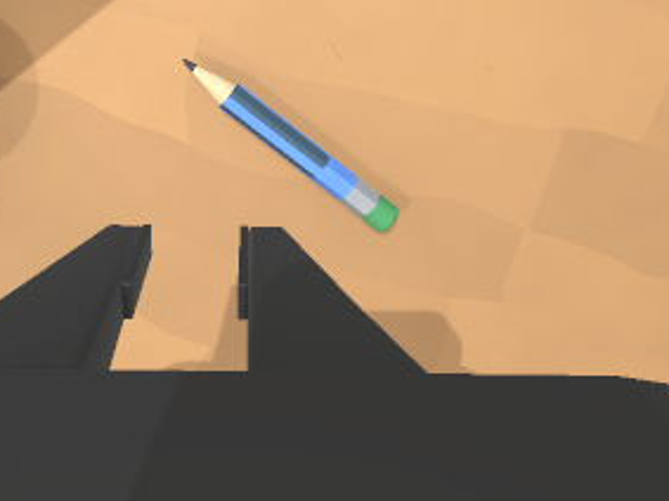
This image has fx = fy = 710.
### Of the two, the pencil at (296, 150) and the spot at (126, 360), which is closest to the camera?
The nearer one is the pencil at (296, 150).

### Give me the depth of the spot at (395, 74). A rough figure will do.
Around 0.24 m.

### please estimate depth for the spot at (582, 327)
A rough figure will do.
Maybe 0.29 m.

